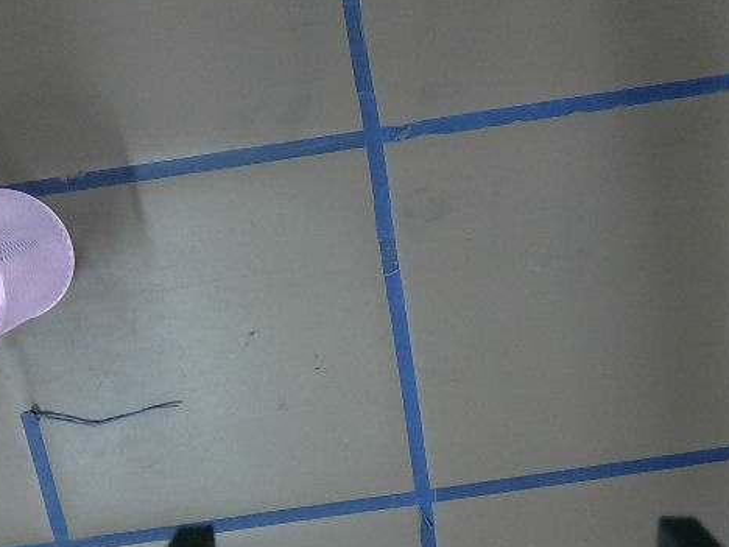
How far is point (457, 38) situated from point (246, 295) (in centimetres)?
20.2

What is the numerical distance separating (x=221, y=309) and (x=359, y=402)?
0.107 metres

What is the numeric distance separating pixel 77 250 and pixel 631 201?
0.344 meters

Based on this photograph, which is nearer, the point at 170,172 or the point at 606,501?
the point at 170,172

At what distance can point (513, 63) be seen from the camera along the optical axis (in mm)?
428

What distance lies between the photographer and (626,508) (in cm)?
48.8

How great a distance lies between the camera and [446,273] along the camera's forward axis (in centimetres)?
45.5

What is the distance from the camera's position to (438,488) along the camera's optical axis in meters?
0.486

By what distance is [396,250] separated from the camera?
452 mm

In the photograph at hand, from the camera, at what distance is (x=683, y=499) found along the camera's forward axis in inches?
19.15

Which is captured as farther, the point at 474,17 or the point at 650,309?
the point at 650,309

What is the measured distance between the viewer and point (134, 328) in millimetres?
463

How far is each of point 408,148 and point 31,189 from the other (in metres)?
0.230

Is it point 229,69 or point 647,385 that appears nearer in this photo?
point 229,69

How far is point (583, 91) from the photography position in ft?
1.415

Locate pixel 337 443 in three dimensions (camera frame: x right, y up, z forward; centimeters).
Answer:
(-1.8, -11.2, 47.9)

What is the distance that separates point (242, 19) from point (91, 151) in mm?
121

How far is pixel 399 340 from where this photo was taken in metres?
0.464

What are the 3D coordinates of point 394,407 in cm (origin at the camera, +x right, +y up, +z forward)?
(2.0, -8.8, 47.4)

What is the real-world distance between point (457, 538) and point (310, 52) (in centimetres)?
33.2

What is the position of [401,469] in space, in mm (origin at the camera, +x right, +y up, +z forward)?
(24, -131, 483)
